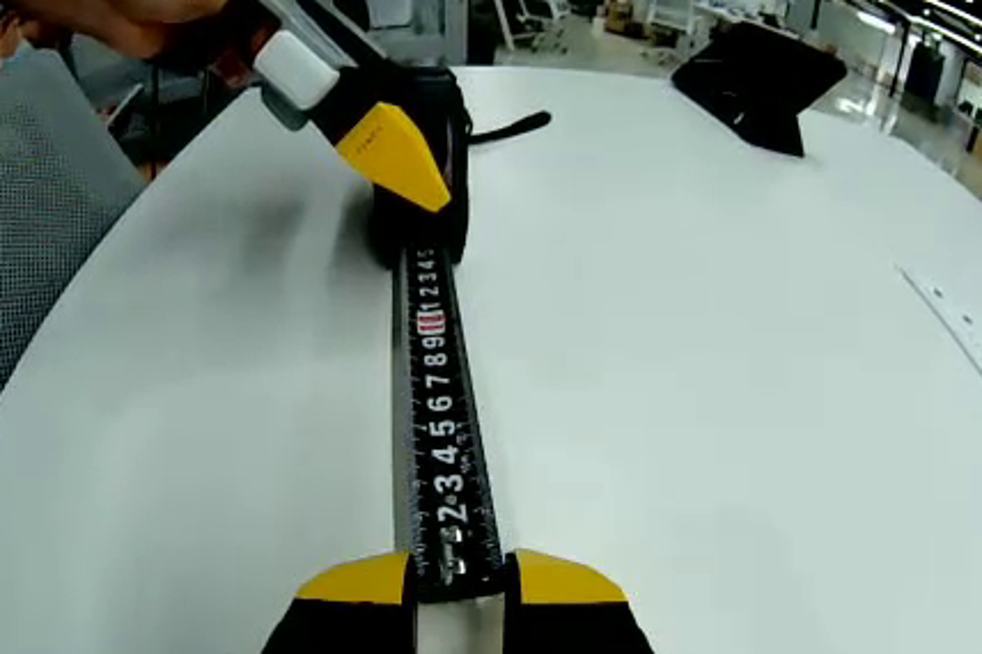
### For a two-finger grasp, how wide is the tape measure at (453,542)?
Best guess: 2.5 cm.

